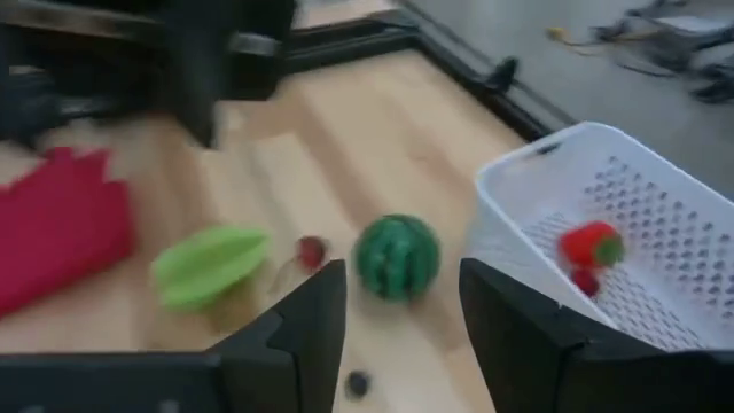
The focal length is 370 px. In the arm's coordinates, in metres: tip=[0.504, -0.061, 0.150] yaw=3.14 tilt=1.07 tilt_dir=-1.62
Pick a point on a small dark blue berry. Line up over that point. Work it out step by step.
Small dark blue berry: at (358, 380)
Spot straight below the gripper: (365, 407)
Error right in the picture ≈ -0.005 m
Error up in the picture ≈ 0.013 m
Picture right, in the arm's axes = (cos(yaw), sin(yaw)) = (cos(3.14), sin(3.14)) = (-1.000, 0.002)
Picture up, in the arm's axes = (-sin(yaw), cos(yaw)) = (-0.002, -1.000)
Move = error right × picture right + error up × picture up = -0.005 × (-1.000, 0.002) + 0.013 × (-0.002, -1.000) = (0.005, -0.013) m
New position = tip + move = (0.504, -0.061) + (0.005, -0.013) = (0.509, -0.074) m
Length of the move = √(0.005² + (-0.013)²) = 0.014 m
Lined up already (within 0.02 m)? 0.014 < 0.02, so yes
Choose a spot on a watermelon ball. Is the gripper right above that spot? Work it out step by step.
Watermelon ball: at (396, 256)
Spot straight below the gripper: (365, 407)
Error right in the picture ≈ 0.015 m
Error up in the picture ≈ 0.076 m
Picture right, in the arm's axes = (cos(yaw), sin(yaw)) = (cos(3.14), sin(3.14)) = (-1.000, 0.002)
Picture up, in the arm's axes = (-sin(yaw), cos(yaw)) = (-0.002, -1.000)
Move = error right × picture right + error up × picture up = 0.015 × (-1.000, 0.002) + 0.076 × (-0.002, -1.000) = (-0.015, -0.076) m
New position = tip + move = (0.504, -0.061) + (-0.015, -0.076) = (0.489, -0.137) m
Length of the move = √((-0.015)² + (-0.076)²) = 0.077 m
Lined up (within 0.02 m)? 0.077 ≥ 0.02, so no
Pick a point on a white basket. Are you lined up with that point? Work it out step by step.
White basket: at (602, 178)
Spot straight below the gripper: (365, 407)
Error right in the picture ≈ 0.197 m
Error up in the picture ≈ 0.167 m
Picture right, in the arm's axes = (cos(yaw), sin(yaw)) = (cos(3.14), sin(3.14)) = (-1.000, 0.002)
Picture up, in the arm's axes = (-sin(yaw), cos(yaw)) = (-0.002, -1.000)
Move = error right × picture right + error up × picture up = 0.197 × (-1.000, 0.002) + 0.167 × (-0.002, -1.000) = (-0.197, -0.167) m
New position = tip + move = (0.504, -0.061) + (-0.197, -0.167) = (0.307, -0.228) m
Length of the move = √((-0.197)² + (-0.167)²) = 0.258 m
Lined up (within 0.02 m)? 0.258 ≥ 0.02, so no
